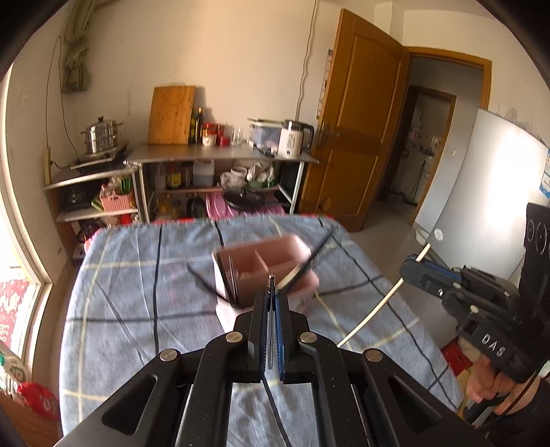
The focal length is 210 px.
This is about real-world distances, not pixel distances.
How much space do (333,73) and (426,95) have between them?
2.378 meters

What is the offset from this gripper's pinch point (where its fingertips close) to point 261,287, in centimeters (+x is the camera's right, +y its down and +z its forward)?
(-1.7, 3.6, 18.5)

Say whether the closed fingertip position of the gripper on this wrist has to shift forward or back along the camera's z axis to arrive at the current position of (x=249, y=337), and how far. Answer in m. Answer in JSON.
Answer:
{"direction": "back", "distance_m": 0.049}

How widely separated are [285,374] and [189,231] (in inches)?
21.12

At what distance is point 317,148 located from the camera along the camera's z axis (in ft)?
4.524

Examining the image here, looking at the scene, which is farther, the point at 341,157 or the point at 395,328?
the point at 341,157

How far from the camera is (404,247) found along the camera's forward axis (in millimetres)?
2094

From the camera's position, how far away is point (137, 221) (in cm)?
124.4

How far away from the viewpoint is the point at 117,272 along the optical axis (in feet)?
1.270

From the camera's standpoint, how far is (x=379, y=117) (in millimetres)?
1339

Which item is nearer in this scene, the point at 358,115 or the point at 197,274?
the point at 197,274

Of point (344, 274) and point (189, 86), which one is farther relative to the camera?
point (189, 86)

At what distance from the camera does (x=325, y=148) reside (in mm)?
1397

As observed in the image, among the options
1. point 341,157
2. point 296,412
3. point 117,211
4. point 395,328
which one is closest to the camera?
point 296,412

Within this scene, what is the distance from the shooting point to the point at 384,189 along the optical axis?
2999 mm

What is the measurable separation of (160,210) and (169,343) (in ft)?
4.316

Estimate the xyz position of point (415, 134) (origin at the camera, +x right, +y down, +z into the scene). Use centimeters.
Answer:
(239.2, -177.5, 261.2)

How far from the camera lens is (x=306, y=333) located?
8.1 cm

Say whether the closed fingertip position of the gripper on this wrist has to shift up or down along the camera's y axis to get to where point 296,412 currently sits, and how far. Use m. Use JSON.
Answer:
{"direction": "down", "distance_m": 0.226}

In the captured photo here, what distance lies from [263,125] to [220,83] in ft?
1.609

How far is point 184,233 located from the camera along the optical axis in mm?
535

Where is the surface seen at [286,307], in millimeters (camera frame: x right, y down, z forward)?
(7, 33, 102)

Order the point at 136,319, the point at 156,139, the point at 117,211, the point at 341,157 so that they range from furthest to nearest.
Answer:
the point at 341,157, the point at 156,139, the point at 117,211, the point at 136,319

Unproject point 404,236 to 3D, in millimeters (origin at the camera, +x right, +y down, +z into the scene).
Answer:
(1653, -57, 2286)

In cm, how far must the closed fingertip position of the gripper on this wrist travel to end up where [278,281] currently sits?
20.9

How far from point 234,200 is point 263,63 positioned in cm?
109.6

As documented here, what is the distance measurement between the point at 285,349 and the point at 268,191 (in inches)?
65.67
